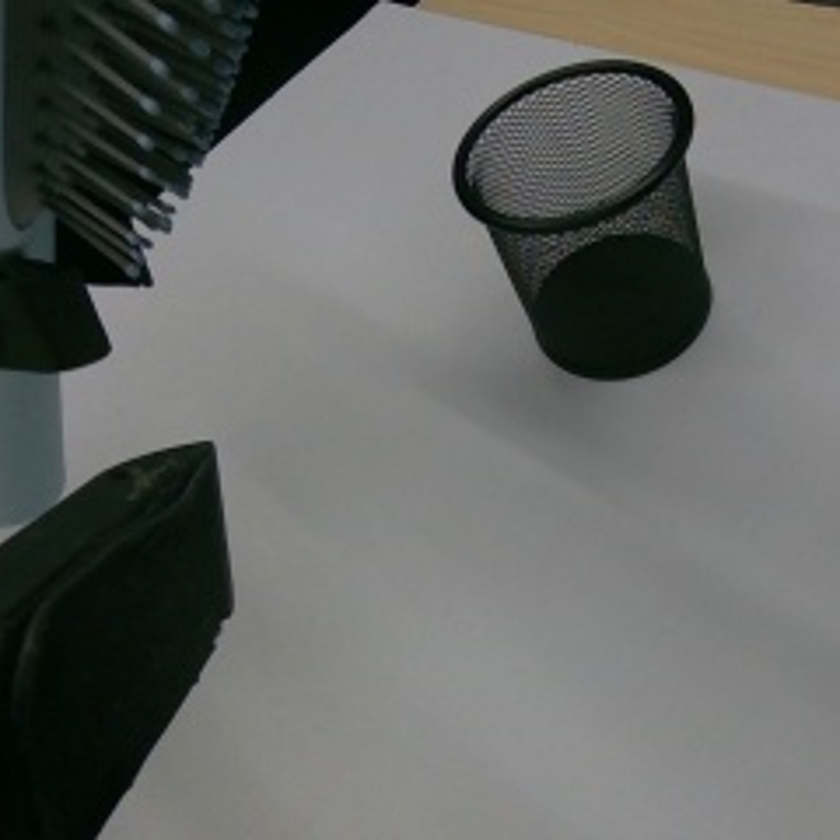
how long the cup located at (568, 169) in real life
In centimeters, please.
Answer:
12.6 cm
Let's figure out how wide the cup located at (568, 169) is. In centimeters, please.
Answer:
7.3 cm
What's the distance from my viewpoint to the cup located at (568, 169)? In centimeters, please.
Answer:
32.4 cm
